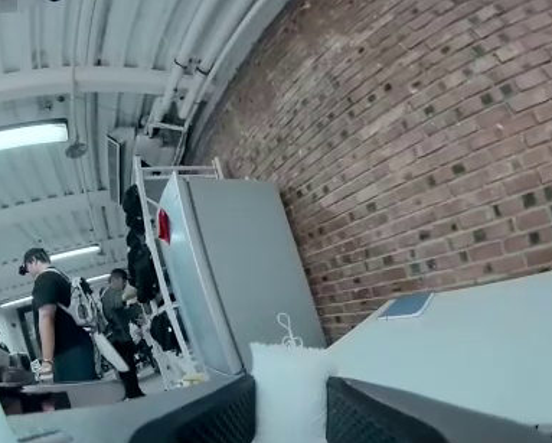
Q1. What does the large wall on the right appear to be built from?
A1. It appears to be built from bricks.

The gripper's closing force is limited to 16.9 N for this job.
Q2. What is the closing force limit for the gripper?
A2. 16.9 N

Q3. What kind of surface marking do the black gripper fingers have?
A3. They have a ridged, grid-like texture.

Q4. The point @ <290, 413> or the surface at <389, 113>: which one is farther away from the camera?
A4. The surface at <389, 113>.

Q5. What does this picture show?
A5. A gripper holds a white, soft-looking item with a loop of string on top, in a workshop-like room with a tall grey cabinet, a pale table and people in the background.

